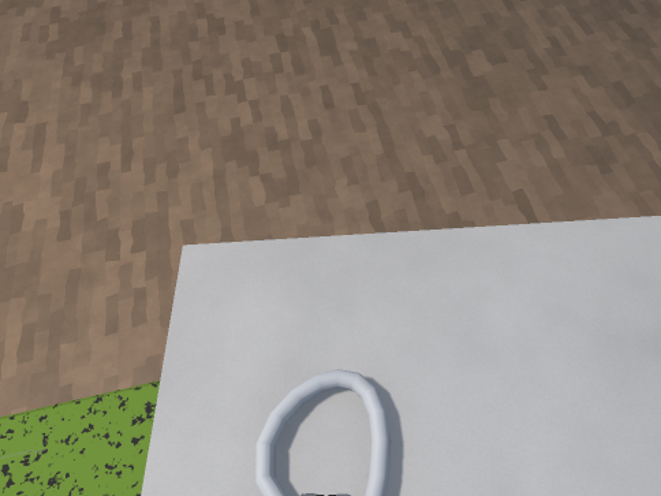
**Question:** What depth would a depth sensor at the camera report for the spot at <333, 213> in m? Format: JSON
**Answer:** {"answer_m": 1.134}

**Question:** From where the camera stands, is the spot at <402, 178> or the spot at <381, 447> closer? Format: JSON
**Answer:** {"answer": "spot at <381, 447>"}

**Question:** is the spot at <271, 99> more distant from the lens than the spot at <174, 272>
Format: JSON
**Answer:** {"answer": true}

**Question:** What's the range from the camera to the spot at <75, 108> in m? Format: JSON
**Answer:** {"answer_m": 1.403}

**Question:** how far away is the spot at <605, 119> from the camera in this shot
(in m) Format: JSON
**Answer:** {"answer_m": 1.222}

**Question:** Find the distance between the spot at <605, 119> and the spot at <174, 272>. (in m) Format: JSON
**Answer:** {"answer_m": 0.995}

